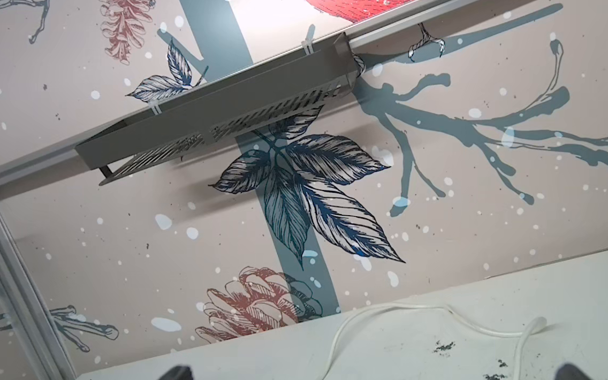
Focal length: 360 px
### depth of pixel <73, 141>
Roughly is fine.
722 millimeters

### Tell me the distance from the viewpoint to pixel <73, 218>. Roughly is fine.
825 millimeters

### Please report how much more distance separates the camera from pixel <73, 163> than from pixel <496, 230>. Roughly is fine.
234 millimeters

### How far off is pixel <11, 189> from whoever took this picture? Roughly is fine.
847 millimeters

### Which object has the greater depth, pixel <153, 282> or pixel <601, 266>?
pixel <153, 282>

